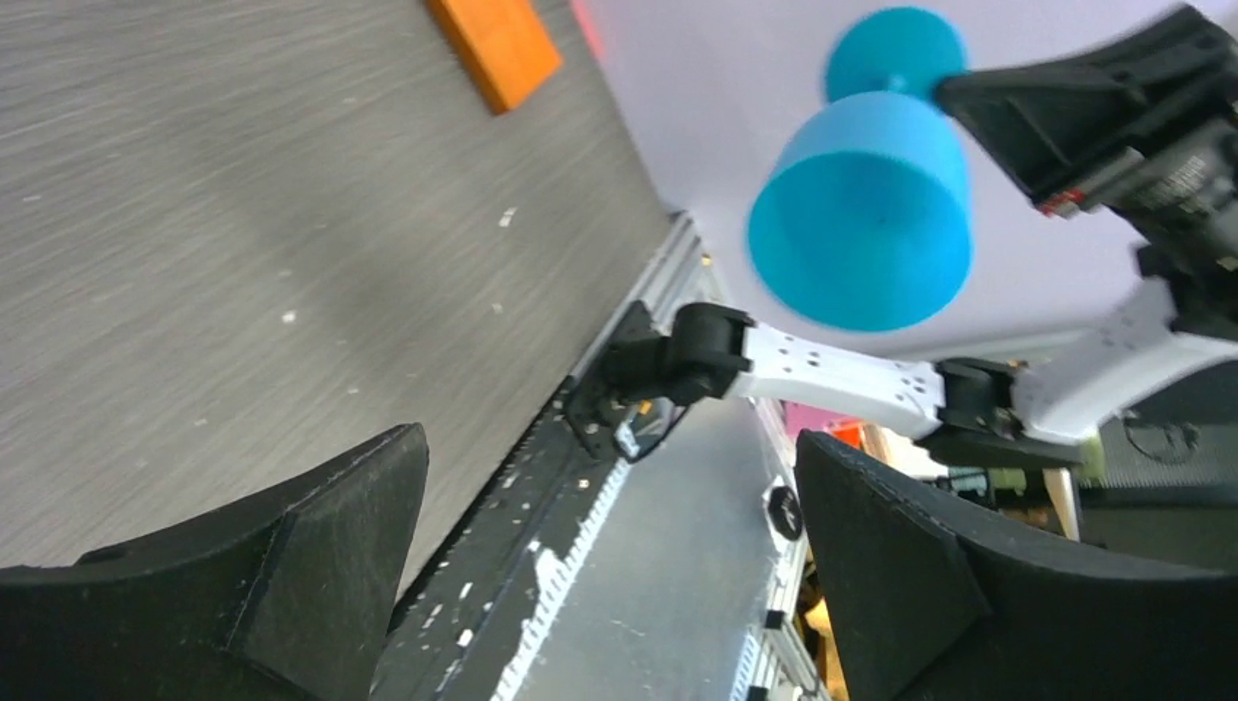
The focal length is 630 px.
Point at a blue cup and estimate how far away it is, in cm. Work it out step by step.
Location: (862, 208)
Endpoints: (771, 175), (965, 167)
Apparent size = √((965 - 771)² + (175 - 167)²) = 194 px
Real size ≈ 7.1 cm
Depth = focal length × real size / apparent size = 630 × 7.1 / 194 = 23.1 cm
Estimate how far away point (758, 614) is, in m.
0.873
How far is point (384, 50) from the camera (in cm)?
48.9
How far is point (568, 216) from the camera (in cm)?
65.5
